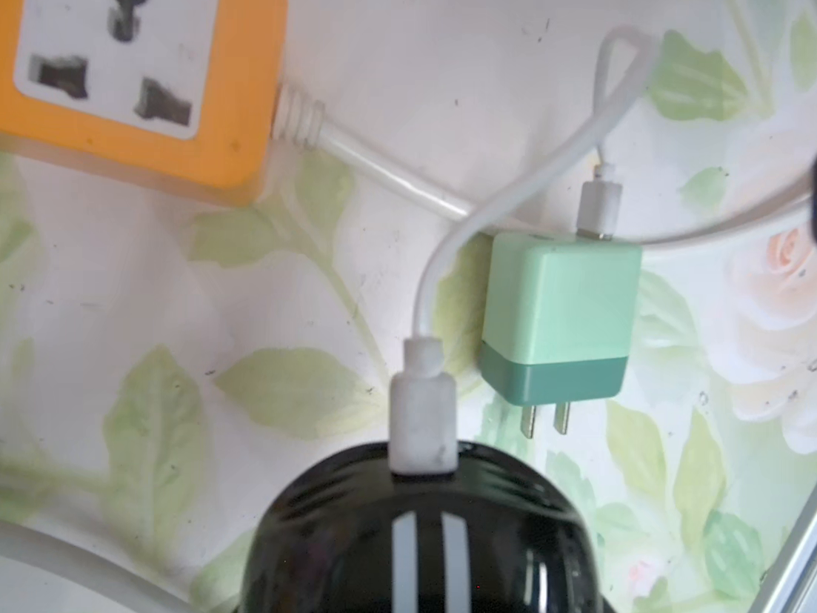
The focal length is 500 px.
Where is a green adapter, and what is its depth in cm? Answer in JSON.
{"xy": [559, 317], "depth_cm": 14.3}
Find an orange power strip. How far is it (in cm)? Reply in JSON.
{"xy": [70, 39], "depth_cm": 9.9}
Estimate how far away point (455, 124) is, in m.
0.15
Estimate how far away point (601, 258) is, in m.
0.14
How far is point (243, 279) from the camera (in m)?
0.14
